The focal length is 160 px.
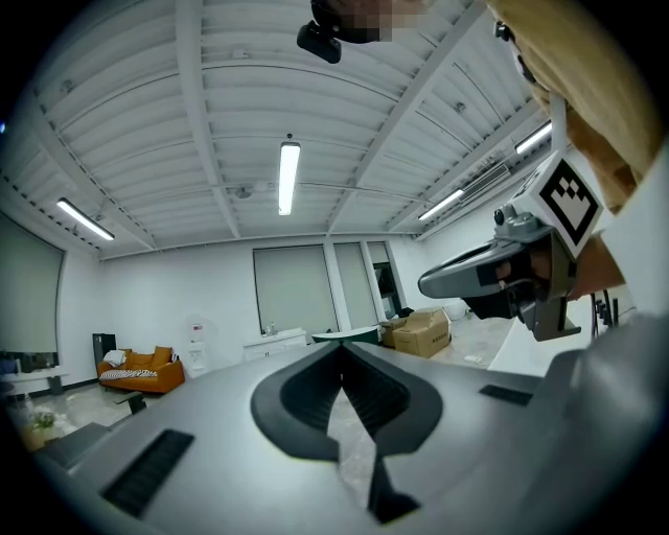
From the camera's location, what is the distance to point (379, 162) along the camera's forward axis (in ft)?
6.568

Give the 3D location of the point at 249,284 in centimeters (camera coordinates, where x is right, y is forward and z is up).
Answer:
(-170.0, 280.1, -36.8)

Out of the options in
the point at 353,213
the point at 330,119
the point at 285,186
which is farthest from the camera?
the point at 353,213

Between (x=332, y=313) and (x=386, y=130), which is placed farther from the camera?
(x=332, y=313)

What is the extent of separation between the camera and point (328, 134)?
145.6cm

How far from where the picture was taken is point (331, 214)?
3.109 m

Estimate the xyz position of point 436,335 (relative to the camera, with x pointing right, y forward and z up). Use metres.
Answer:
(1.527, 2.100, -1.092)

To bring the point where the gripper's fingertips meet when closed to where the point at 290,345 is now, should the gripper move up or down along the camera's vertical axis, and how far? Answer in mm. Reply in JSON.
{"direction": "down", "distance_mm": 1199}

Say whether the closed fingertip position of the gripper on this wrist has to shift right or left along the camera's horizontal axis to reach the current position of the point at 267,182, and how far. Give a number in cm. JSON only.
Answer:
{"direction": "left", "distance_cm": 83.9}

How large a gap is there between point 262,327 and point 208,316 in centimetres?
103.8

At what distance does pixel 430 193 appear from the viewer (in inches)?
107.27

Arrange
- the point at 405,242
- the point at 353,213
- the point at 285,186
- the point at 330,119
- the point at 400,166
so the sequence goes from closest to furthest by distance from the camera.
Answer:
the point at 330,119 < the point at 285,186 < the point at 400,166 < the point at 353,213 < the point at 405,242

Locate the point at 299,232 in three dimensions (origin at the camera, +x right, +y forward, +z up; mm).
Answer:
(-796, 3205, 693)

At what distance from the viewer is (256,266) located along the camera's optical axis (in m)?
3.002

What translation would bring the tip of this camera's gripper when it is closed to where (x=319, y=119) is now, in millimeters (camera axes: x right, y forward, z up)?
(-194, 1149, 1538)

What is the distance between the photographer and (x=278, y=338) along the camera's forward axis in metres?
2.249

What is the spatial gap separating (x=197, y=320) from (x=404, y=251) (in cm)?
504.0

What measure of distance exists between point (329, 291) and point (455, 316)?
10.356 ft

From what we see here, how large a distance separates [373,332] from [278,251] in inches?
99.37

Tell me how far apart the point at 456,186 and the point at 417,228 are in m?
1.777

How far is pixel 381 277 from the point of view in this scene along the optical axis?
4141 mm

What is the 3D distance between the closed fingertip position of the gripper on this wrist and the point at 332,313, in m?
3.323

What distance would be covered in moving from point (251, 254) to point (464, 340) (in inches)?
166.78

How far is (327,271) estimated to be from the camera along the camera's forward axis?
3.487 meters

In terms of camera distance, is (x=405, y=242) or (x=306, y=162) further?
(x=405, y=242)

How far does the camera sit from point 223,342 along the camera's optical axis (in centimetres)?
229.6

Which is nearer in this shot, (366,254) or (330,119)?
(330,119)
